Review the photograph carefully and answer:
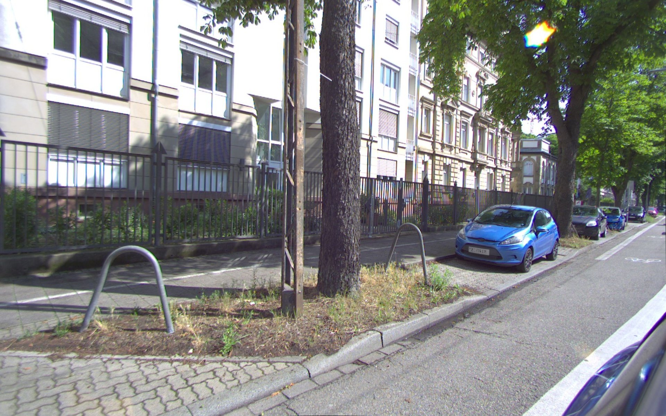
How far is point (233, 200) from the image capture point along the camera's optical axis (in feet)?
26.5

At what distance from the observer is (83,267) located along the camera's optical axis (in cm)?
594

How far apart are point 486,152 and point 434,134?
29.1ft

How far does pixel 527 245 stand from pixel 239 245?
21.6 feet

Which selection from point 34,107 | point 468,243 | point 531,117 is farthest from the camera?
point 531,117

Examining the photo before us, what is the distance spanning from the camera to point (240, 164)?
815 cm

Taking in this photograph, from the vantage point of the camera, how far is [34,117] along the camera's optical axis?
9.97 m

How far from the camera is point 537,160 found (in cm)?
4557

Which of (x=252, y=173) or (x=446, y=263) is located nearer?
(x=446, y=263)

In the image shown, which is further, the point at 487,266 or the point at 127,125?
the point at 127,125

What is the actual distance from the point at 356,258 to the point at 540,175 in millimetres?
46818

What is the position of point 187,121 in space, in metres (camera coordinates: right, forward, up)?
(-5.34, 13.03, 2.99)

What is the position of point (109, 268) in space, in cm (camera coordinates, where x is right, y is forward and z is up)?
(-379, 598, -107)

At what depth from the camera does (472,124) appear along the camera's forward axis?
30276 mm

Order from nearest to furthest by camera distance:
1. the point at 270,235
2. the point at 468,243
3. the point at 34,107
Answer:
the point at 468,243, the point at 270,235, the point at 34,107

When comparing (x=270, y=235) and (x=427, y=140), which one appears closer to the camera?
(x=270, y=235)

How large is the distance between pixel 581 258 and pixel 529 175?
135 feet

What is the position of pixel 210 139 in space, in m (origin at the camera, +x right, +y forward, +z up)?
(-4.69, 13.71, 2.49)

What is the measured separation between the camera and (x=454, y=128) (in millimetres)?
27785

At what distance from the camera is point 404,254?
27.6 feet

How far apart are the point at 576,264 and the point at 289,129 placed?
871 cm

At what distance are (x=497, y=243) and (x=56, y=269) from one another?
28.1ft

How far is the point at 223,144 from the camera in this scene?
1418 cm
